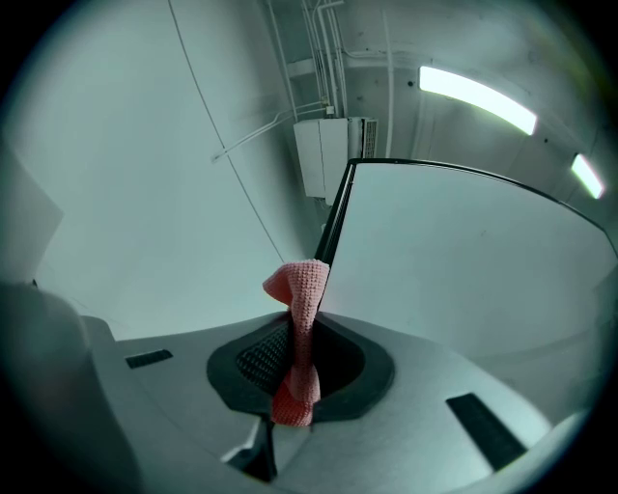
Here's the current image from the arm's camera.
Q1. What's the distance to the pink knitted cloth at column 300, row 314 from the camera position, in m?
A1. 0.09 m

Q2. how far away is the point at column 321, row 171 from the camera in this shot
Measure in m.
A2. 1.47 m

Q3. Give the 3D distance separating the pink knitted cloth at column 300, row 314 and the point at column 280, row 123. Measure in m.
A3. 1.88 m

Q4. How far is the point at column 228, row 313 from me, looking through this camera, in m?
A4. 1.06 m

